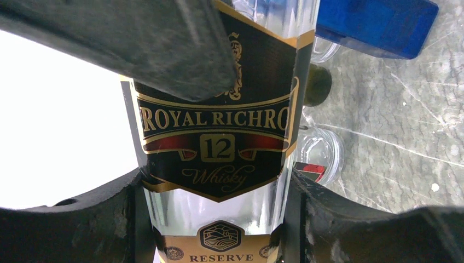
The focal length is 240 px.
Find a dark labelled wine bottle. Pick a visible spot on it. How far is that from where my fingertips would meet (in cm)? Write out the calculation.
Where the fingertips would meet: pixel (221, 160), depth ~ 14.9 cm
Dark labelled wine bottle: pixel (318, 87), depth ~ 39.3 cm
Ahead = object depth - fingertip depth = 39.3 - 14.9 = 24.4 cm
Right of the fingertips ~ 15.1 cm
Down from the fingertips ~ -9.3 cm
Straight-line distance = sqrt(ahead**2 + right**2 + down**2) = sqrt(24.4**2 + 15.1**2 + (-9.3)**2) = 30.2 cm
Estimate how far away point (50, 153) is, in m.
0.56
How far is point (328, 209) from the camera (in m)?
0.08
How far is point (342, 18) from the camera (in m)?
0.23
